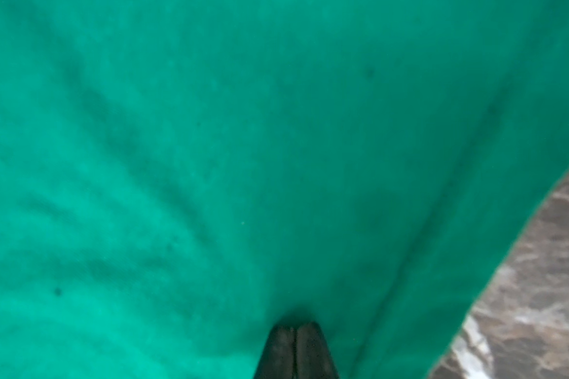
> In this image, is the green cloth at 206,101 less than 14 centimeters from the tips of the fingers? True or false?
true
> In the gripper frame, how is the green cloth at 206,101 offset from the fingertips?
left by 2.1 centimeters, then up by 6.4 centimeters, then forward by 1.1 centimeters
